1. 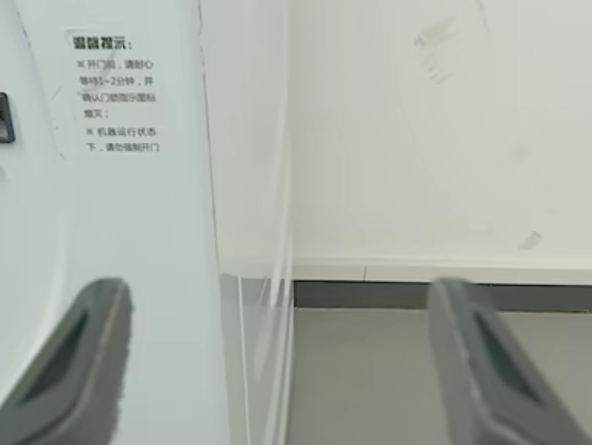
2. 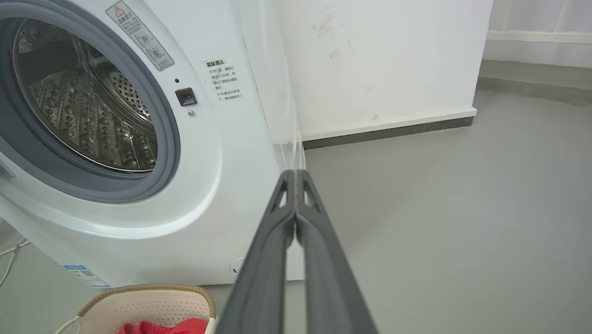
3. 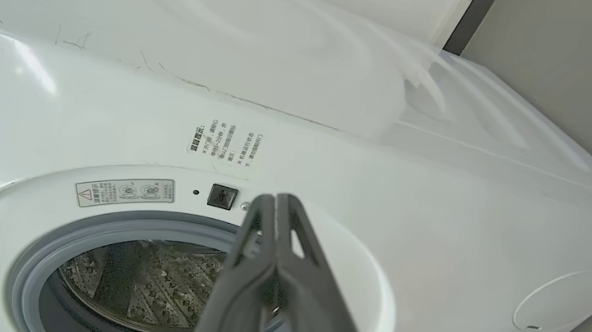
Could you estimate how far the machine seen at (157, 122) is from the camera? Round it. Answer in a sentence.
I'd estimate 28 centimeters.
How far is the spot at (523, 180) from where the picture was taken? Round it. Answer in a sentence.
It's 37 centimeters away.
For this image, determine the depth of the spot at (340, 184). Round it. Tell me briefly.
Depth: 32 centimeters.
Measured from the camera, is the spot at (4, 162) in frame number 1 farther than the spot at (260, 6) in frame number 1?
no
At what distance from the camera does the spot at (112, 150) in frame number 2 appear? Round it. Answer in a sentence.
It's roughly 65 centimeters from the lens.
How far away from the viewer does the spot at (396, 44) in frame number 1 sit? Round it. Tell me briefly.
Roughly 90 centimeters.
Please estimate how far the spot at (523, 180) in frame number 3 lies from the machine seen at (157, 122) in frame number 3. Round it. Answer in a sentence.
My estimate is 31 centimeters.
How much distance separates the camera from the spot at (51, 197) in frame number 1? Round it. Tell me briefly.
Roughly 33 centimeters from the viewpoint.
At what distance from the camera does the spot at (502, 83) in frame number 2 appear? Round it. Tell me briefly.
111 centimeters or so.
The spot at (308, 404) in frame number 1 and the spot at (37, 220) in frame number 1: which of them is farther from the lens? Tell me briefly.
Probably the spot at (308, 404) in frame number 1.
